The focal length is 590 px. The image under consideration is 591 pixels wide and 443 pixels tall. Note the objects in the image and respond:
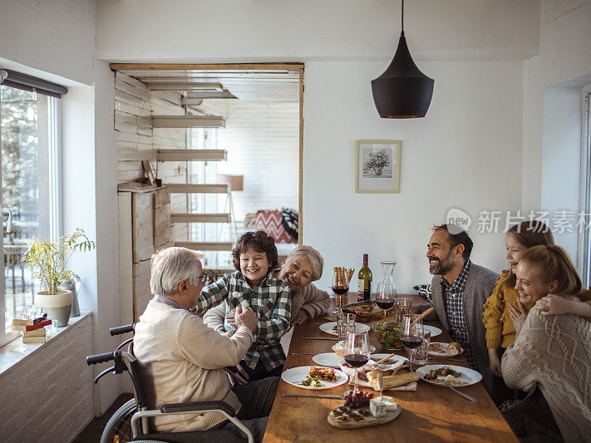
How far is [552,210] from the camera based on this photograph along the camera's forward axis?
3974 millimetres

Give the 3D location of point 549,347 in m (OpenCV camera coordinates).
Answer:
(1.01, 0.50, 2.33)

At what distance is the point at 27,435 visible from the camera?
3.26m

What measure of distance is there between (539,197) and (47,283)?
3286mm

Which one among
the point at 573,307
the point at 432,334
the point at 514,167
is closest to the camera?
the point at 573,307

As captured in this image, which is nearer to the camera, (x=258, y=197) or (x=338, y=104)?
(x=338, y=104)

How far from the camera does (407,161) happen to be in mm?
4246

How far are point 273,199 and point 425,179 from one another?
5.78m

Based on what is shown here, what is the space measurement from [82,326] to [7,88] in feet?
5.28

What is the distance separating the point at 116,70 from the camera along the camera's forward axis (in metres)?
4.38

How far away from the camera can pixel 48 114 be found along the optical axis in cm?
400

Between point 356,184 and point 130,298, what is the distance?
1.96 m

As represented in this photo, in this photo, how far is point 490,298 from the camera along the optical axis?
2872 millimetres

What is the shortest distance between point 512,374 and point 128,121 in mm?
3534

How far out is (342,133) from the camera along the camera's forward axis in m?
4.26

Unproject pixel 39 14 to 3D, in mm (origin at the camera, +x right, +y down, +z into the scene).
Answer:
(-1496, -1209, 3439)

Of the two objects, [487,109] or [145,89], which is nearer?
[487,109]

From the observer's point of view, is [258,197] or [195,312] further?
[258,197]

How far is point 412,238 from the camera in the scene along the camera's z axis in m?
4.28

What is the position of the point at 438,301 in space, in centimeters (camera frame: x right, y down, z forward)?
(82, 46, 337)

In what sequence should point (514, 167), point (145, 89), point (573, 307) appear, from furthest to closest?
1. point (145, 89)
2. point (514, 167)
3. point (573, 307)

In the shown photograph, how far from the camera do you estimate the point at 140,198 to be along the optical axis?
469 centimetres

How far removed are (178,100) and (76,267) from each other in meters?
2.68
